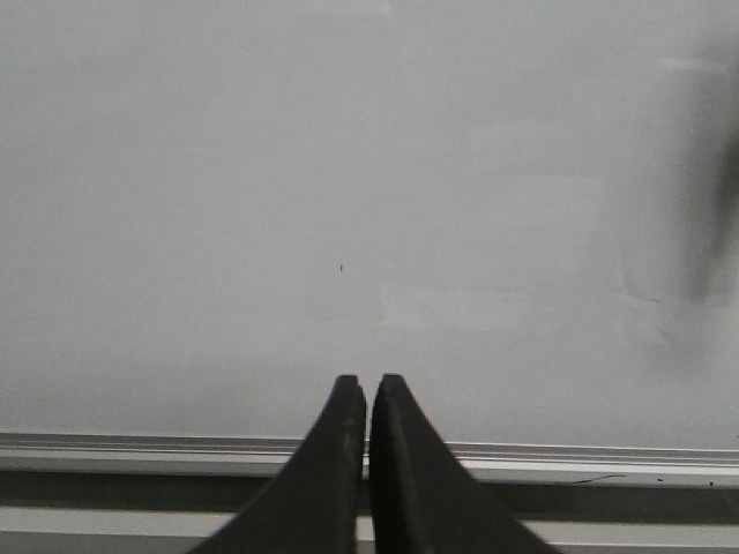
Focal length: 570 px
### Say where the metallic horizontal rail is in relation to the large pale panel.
The metallic rail runs along the bottom edge of the large pale panel.

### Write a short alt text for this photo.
A wrist-camera view of dark gripper fingers in front of a plain, pale, slightly glossy panel with a metallic rail along its lower edge.

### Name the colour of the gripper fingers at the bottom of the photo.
The gripper fingers are black.

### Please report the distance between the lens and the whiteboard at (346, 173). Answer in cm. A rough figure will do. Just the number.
21

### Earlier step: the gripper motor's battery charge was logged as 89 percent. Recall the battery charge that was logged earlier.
89 percent

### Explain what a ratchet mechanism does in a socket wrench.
It lets the wrench turn a fastener in one direction while the handle swings back freely in the other.

